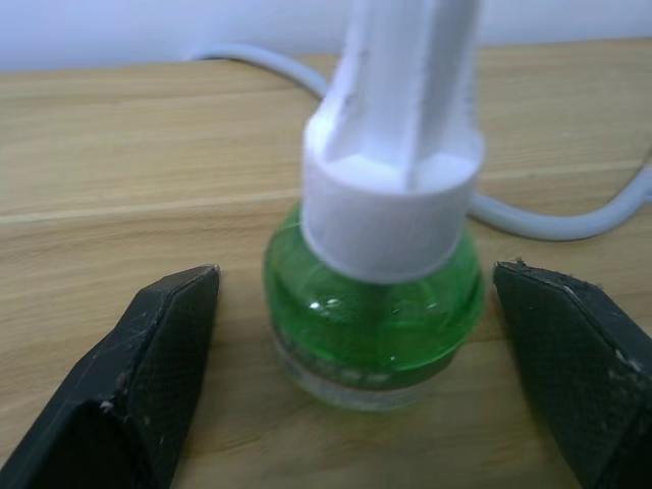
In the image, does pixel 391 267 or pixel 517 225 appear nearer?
pixel 391 267

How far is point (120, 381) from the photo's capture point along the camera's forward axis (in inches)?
2.23

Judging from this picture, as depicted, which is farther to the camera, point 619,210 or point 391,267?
point 619,210

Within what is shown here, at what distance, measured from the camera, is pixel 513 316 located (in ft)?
0.30

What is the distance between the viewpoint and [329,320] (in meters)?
0.07

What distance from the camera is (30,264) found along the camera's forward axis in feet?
0.36

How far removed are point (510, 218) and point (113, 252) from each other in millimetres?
118

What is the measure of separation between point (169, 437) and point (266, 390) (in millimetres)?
28

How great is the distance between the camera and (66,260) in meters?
0.11

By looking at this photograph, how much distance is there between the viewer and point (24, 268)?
0.362 feet

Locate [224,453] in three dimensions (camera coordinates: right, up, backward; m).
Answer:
(-0.022, -0.045, -0.085)

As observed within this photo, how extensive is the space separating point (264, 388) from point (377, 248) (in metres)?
0.05

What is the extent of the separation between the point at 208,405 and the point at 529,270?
7.9 centimetres

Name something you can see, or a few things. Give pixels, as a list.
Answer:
- small liquid bottle [372, 327]

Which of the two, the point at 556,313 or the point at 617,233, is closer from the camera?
the point at 556,313

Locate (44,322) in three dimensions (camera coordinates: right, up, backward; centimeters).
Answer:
(-7.1, -2.0, -10.0)

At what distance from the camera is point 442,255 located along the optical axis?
0.06 meters

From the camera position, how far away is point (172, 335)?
70 millimetres
